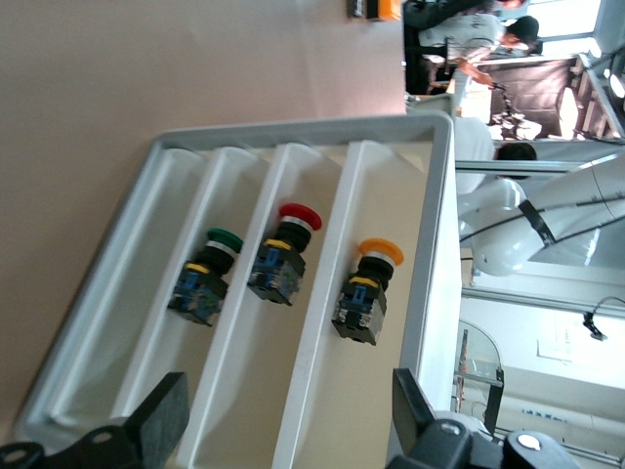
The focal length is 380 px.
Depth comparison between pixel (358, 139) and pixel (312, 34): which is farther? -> From the camera's viewpoint, the farther of pixel (358, 139) and pixel (312, 34) is pixel (312, 34).
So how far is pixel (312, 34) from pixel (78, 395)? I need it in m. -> The straight-line distance between pixel (312, 34) and pixel (78, 395) is 0.644 metres.
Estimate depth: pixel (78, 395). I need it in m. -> The z-distance from the camera to pixel (78, 395) is 0.300 metres.
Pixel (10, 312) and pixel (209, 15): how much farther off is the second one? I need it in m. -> Seen from the camera, pixel (209, 15) lies further off than pixel (10, 312) by about 0.158 metres.
